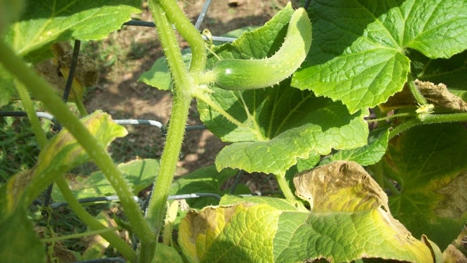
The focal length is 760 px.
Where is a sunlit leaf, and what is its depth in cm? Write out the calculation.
Position in the image: (104, 188)
Edge pixels: (52, 194), (158, 168)
Size in pixels = sqrt((158 - 52)**2 + (194 - 168)**2) = 109 px
Actual size ~ 8.6 cm
Depth = focal length * actual size / size in pixels = 760 * 8.6 / 109 = 60.0 cm
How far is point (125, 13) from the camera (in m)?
0.416
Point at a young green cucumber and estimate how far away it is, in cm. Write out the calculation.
Position in the image: (269, 65)
Edge pixels: (220, 87), (310, 33)
Size in pixels = sqrt((310 - 220)**2 + (87 - 33)**2) = 105 px
Actual size ~ 5.9 cm
Depth = focal length * actual size / size in pixels = 760 * 5.9 / 105 = 42.7 cm
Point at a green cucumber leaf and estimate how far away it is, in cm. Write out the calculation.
Position in the image: (276, 113)
Edge pixels: (208, 64), (330, 152)
Size in pixels = sqrt((330 - 208)**2 + (152 - 64)**2) = 150 px
Actual size ~ 9.2 cm
Depth = focal length * actual size / size in pixels = 760 * 9.2 / 150 = 46.6 cm
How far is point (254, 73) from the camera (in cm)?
42.2
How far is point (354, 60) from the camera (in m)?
0.462
